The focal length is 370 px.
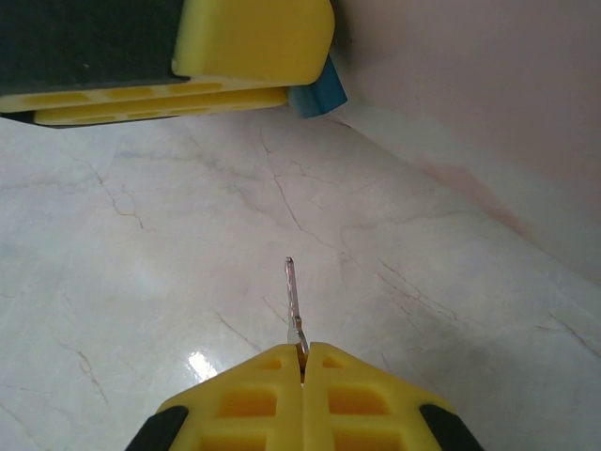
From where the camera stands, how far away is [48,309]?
0.637ft

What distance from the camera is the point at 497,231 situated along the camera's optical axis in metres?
0.124

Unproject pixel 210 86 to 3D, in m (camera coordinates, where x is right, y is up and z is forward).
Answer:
(-0.016, 0.026, 0.067)

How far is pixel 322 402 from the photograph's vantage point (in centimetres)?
6.5

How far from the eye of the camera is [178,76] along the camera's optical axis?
5.6cm

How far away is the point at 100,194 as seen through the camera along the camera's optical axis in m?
0.212

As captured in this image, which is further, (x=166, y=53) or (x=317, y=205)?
(x=317, y=205)

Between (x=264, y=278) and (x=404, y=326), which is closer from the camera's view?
(x=404, y=326)

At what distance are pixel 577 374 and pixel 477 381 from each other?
0.085ft

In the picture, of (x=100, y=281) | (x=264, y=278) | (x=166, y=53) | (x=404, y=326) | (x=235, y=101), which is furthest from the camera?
(x=100, y=281)

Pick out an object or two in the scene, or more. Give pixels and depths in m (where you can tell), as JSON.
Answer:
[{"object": "key", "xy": [293, 300]}, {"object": "padlock", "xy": [318, 91], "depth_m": 0.084}]

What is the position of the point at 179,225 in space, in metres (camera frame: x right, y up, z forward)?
(-0.057, 0.000, 0.180)

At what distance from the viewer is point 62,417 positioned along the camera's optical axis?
0.165 metres

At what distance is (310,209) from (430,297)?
2.31 inches

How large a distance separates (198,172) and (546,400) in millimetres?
166

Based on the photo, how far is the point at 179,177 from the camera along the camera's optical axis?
19.2 cm

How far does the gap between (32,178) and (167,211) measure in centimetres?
13.0

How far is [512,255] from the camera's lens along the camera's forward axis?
0.120 m
